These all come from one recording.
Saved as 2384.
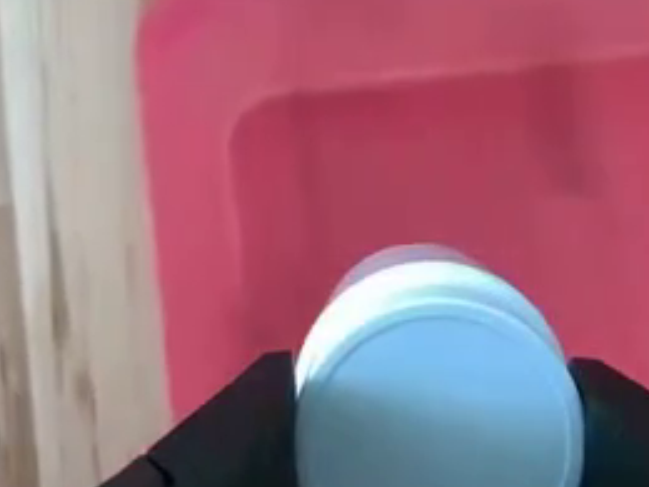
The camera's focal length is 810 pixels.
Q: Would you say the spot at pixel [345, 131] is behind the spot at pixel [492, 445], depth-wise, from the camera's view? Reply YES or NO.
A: YES
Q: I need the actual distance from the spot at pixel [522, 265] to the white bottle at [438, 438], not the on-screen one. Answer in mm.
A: ~158 mm
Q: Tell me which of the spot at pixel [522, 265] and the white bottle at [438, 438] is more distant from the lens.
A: Looks like the spot at pixel [522, 265].
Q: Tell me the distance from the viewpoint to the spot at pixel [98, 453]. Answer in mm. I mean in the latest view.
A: Its depth is about 242 mm.
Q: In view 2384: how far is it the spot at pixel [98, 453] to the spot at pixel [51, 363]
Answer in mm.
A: ~31 mm
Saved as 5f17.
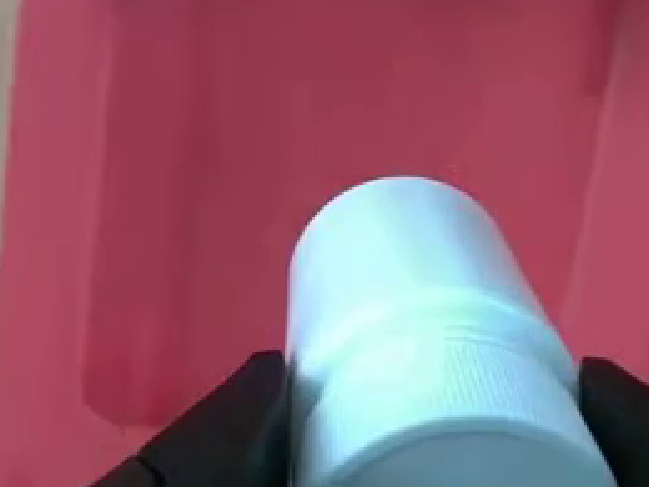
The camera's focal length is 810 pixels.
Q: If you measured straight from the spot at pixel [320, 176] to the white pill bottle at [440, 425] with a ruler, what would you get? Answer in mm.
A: Around 201 mm, point to point.
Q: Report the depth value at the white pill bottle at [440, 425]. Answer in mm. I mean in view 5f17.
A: Close to 78 mm.
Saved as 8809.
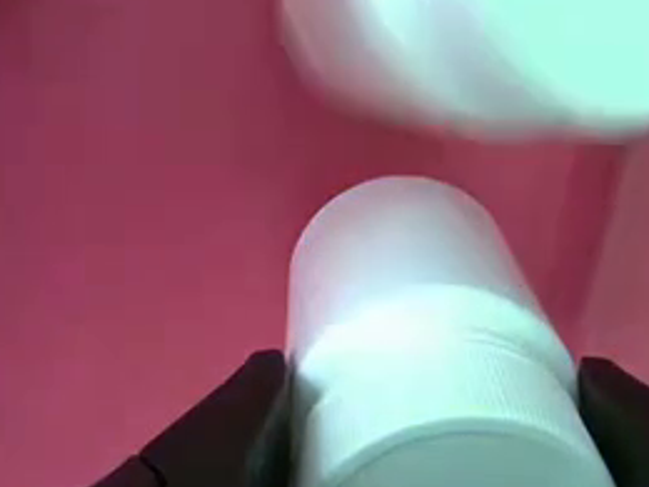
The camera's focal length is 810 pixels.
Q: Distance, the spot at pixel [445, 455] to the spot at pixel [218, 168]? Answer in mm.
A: Estimated: 80 mm.
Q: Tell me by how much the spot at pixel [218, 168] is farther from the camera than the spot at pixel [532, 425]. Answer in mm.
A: Estimated 67 mm.
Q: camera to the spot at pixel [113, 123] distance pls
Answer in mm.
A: 138 mm from the camera.
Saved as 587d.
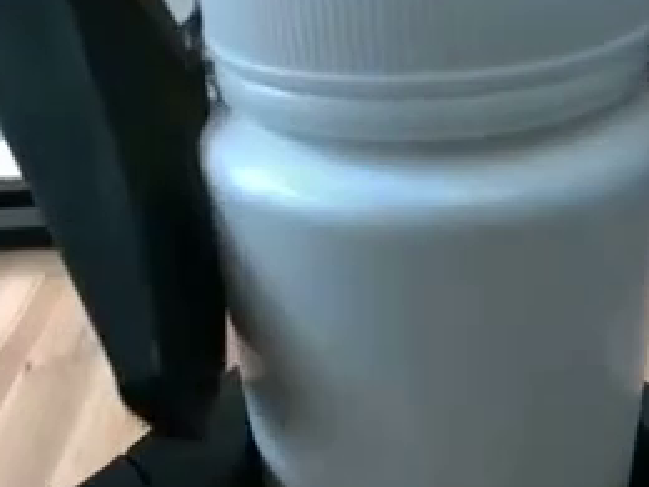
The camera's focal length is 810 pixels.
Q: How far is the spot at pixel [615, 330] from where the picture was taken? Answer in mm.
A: About 66 mm from the camera.
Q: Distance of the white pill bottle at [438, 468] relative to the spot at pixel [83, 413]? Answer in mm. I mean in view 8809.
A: Estimated: 88 mm.
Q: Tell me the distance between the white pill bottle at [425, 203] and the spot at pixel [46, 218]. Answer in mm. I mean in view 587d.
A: Estimated: 30 mm.
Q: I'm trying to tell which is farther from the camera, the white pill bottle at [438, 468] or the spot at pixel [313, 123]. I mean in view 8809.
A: I'd go with the spot at pixel [313, 123].
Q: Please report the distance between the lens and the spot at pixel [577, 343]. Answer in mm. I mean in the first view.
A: It's roughly 239 mm from the lens.
